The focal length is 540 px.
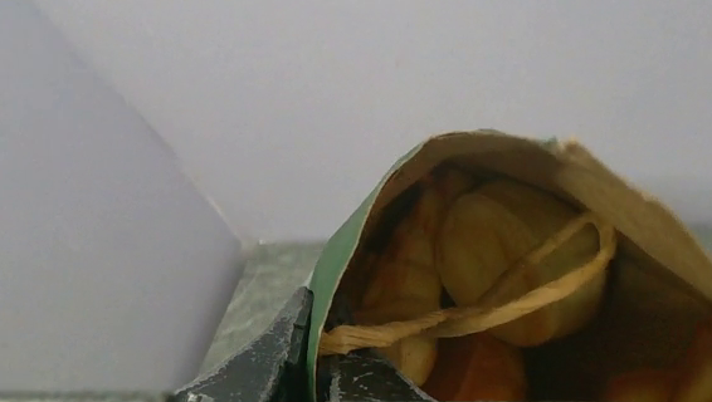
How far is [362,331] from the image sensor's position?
108mm

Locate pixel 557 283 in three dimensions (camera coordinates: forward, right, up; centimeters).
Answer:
(15.0, 5.6, -2.3)

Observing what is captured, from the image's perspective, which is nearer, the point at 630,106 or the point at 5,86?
the point at 630,106

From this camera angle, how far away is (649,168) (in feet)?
1.50

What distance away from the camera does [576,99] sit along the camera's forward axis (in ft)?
1.40

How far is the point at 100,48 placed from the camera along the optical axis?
532mm

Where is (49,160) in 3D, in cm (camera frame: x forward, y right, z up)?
(50.9, -29.1, 3.9)

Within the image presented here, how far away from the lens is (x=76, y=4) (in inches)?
19.52

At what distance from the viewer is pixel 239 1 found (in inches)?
17.36

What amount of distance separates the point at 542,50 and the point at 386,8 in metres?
0.12

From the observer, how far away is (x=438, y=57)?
0.43m

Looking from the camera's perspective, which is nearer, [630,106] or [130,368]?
[630,106]

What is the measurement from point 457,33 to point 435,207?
0.904 feet

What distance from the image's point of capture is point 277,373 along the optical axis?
85 mm

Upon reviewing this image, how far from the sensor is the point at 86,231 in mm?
535

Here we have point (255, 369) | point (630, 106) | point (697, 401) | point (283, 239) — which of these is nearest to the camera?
point (255, 369)

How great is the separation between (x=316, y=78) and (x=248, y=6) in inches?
3.19

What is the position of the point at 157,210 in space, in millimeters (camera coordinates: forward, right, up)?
(621, -229, -11)

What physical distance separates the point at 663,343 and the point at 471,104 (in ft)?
1.04

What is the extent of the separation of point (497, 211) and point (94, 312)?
1.615ft

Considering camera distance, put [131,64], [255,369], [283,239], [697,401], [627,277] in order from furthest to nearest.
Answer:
[283,239] > [131,64] > [627,277] > [697,401] > [255,369]

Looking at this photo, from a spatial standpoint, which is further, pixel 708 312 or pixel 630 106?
pixel 630 106

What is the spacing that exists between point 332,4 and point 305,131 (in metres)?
0.15
